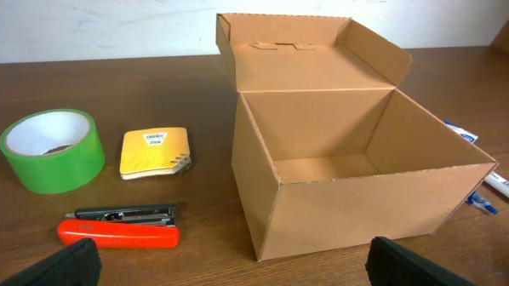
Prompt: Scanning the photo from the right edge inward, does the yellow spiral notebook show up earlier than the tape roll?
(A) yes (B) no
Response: (A) yes

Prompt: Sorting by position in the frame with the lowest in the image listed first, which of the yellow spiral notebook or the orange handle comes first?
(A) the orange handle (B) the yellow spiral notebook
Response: (A) the orange handle

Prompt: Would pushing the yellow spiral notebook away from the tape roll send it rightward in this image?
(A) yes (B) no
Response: (A) yes

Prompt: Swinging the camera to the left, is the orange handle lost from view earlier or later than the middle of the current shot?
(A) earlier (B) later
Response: (B) later

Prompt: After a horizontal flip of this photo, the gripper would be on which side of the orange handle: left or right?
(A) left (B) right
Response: (A) left

